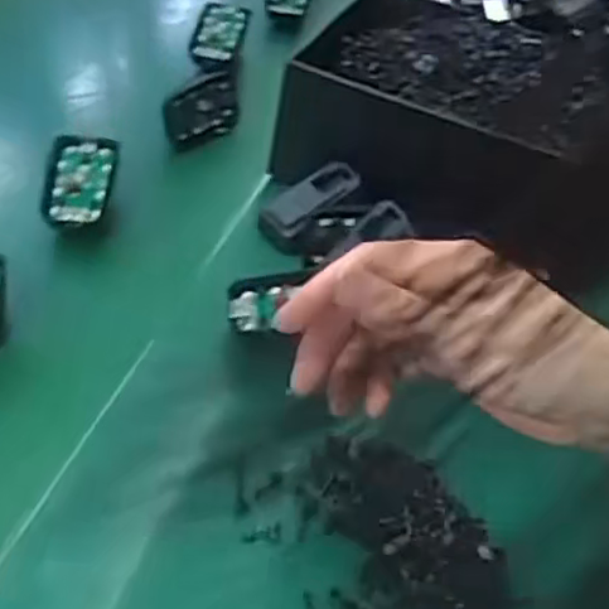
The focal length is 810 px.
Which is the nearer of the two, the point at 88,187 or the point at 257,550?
the point at 257,550

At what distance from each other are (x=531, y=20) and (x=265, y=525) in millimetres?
581

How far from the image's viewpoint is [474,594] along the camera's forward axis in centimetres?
34.9

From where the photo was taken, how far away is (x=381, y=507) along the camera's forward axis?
37.0 cm

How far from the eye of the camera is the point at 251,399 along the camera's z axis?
1.396 ft

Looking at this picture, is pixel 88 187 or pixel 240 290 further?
pixel 88 187

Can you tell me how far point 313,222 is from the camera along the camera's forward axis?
0.492m

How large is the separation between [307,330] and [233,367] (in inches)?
5.34

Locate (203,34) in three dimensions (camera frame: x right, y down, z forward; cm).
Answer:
(-8.7, -23.2, 70.6)

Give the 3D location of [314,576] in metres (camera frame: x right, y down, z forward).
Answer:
(0.004, 0.116, 0.341)

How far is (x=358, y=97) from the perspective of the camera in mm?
520

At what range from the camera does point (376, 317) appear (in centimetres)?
31.9

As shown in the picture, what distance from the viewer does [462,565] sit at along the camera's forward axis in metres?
0.356

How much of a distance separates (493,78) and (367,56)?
8.7 cm

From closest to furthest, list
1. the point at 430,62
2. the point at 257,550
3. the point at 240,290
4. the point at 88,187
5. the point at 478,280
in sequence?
1. the point at 478,280
2. the point at 257,550
3. the point at 240,290
4. the point at 88,187
5. the point at 430,62

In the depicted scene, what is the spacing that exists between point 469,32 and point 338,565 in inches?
16.30

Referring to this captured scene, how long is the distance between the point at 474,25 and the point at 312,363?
38.3 centimetres

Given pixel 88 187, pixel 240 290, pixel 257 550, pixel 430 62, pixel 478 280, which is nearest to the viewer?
pixel 478 280

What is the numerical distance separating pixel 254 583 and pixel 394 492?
0.272 feet

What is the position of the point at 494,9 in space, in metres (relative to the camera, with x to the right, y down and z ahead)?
(0.175, -0.271, 0.768)

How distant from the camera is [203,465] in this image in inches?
15.39

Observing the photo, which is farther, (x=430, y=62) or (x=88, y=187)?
(x=430, y=62)

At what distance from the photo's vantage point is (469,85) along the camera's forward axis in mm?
558
